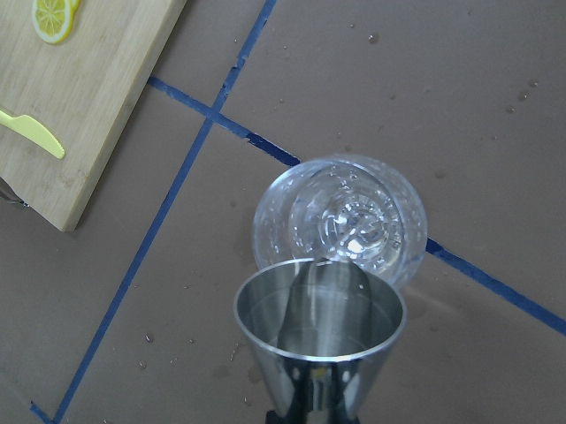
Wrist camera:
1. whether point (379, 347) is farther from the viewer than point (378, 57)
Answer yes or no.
No.
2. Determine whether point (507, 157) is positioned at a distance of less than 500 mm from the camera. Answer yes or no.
Yes.
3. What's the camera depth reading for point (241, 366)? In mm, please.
391 mm.
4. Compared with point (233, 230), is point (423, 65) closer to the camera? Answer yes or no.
Yes.
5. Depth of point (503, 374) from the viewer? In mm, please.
320 mm.
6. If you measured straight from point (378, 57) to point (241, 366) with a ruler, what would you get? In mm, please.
304 mm.
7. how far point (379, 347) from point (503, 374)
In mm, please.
223 mm.
